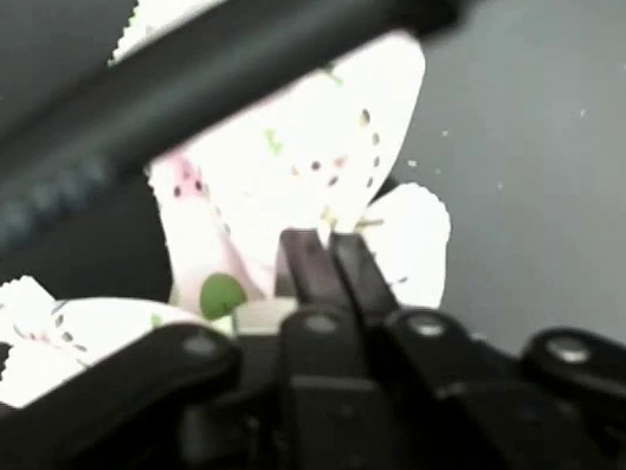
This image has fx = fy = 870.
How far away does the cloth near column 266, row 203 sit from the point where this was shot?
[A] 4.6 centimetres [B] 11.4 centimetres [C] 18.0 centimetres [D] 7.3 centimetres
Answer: [C] 18.0 centimetres
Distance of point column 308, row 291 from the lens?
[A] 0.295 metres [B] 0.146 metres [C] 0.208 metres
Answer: [B] 0.146 metres
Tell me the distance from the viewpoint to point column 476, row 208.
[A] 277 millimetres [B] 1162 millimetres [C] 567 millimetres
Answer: [A] 277 millimetres
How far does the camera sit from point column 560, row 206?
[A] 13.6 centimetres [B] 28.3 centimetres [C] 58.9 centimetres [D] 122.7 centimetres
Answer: [B] 28.3 centimetres
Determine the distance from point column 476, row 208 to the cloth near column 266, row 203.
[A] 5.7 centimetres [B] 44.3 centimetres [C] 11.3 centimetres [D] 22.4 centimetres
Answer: [C] 11.3 centimetres
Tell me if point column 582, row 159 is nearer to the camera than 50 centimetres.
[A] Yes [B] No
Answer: [A] Yes
